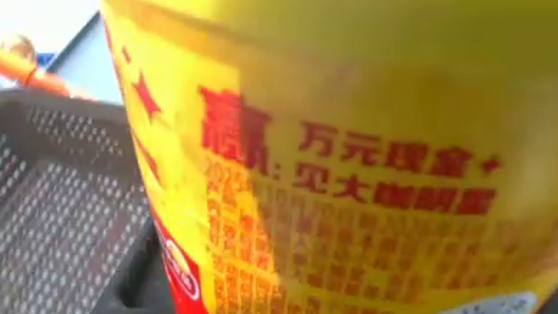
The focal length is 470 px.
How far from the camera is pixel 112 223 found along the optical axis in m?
0.425

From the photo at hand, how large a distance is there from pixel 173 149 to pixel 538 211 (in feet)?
0.141

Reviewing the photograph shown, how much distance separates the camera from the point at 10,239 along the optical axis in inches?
16.91

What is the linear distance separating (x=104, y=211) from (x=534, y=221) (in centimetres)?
42.9

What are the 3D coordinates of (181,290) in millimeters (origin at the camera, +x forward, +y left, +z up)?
(78, 17, -23)

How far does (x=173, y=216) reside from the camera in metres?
0.067

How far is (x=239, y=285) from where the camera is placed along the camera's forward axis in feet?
0.216

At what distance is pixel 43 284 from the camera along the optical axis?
0.401 meters

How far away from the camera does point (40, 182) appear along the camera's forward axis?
0.460 metres

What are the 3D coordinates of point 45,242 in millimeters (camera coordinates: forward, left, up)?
(423, 215, -79)

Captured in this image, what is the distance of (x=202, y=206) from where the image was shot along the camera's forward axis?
0.061 meters

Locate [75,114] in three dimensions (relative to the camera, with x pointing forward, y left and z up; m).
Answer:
(0.427, 0.184, 0.038)

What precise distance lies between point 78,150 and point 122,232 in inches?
3.88

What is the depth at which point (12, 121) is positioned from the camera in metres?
0.445

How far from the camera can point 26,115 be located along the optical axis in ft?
1.450

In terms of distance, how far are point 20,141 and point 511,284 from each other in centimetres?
48.9
